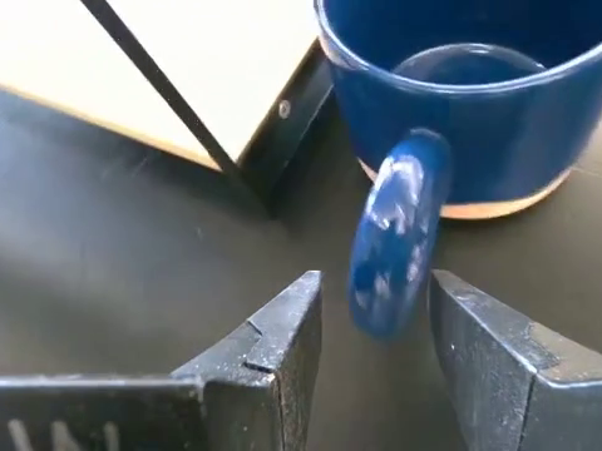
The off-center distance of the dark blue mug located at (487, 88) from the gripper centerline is 27 millimetres to the right.
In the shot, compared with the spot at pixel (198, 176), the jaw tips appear lower.
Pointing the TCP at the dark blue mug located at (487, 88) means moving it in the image up.
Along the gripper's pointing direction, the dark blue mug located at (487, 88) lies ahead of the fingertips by 19 millimetres.
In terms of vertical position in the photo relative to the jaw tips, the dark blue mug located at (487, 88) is further up.
